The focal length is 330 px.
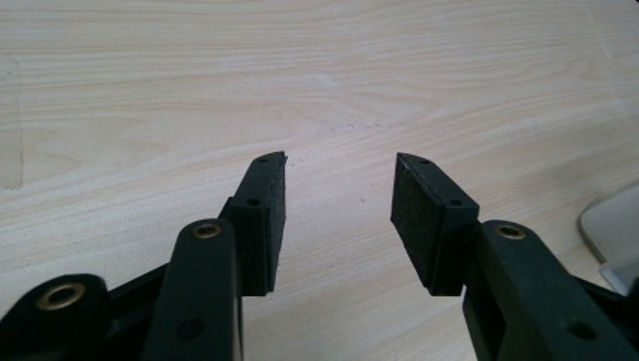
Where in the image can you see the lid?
[614, 226]

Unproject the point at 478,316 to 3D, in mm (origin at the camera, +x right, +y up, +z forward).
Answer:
(35, -30, 72)

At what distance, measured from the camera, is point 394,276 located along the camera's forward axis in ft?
0.569

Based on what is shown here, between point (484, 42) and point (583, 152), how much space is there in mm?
138

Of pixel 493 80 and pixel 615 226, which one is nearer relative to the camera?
pixel 615 226

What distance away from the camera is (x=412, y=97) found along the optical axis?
0.252 m

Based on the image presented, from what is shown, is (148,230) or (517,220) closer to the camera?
(148,230)

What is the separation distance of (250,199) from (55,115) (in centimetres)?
15.7

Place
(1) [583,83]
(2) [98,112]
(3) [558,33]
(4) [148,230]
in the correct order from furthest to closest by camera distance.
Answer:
(3) [558,33]
(1) [583,83]
(2) [98,112]
(4) [148,230]

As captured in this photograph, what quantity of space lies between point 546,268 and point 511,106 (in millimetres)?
261

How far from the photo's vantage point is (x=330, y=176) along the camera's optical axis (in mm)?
195

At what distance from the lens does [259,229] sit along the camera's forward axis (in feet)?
0.264

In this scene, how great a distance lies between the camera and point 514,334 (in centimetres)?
5.7

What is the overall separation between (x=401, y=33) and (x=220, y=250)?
28.6cm

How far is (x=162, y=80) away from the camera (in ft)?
0.659

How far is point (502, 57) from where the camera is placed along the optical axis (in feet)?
1.043

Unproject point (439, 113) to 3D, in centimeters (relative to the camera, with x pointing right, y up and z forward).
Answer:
(9.2, 5.2, 25.0)

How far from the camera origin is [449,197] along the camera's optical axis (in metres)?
0.083
